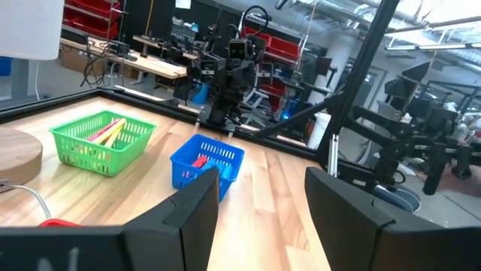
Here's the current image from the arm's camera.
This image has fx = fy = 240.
Fingertip proximity: the blue basket at x=201, y=146 or the green basket at x=104, y=160?
Should be the green basket.
